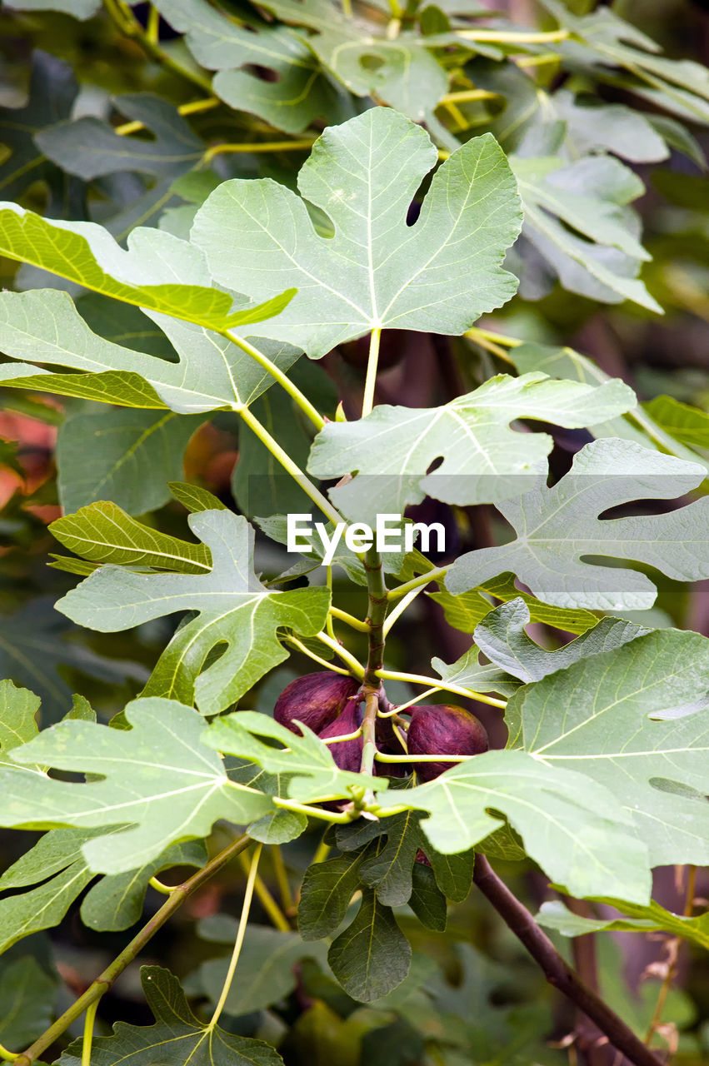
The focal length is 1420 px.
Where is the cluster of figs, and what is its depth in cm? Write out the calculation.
Pixel: (347, 714)
Endpoints: (277, 701), (485, 750)
Apparent size = √((485 - 277)² + (750 - 701)²) = 214 px
Physical size ≈ 10.1 cm
Depth = focal length · physical size / apparent size = 1420 · 10.1 / 214 = 67.0 cm
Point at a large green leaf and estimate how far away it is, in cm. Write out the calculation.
Pixel: (368, 236)
Endpoints: (198, 246), (518, 216)
Apparent size = √((518 - 198)² + (246 - 216)²) = 321 px
Physical size ≈ 15.1 cm
Depth = focal length · physical size / apparent size = 1420 · 15.1 / 321 = 66.8 cm
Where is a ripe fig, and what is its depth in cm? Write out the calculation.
Pixel: (315, 700)
Endpoints: (274, 718), (357, 681)
Apparent size = √((357 - 274)² + (718 - 681)²) = 91 px
Physical size ≈ 4.3 cm
Depth = focal length · physical size / apparent size = 1420 · 4.3 / 91 = 67.1 cm
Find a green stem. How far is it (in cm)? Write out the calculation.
Pixel: (240, 935)
Endpoints: (212, 1027), (259, 844)
Apparent size = √((259 - 212)² + (1027 - 844)²) = 189 px
Physical size ≈ 9.4 cm
Depth = focal length · physical size / apparent size = 1420 · 9.4 / 189 = 70.6 cm
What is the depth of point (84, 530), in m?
0.67
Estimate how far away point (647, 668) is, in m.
0.62
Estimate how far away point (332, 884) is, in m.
0.68
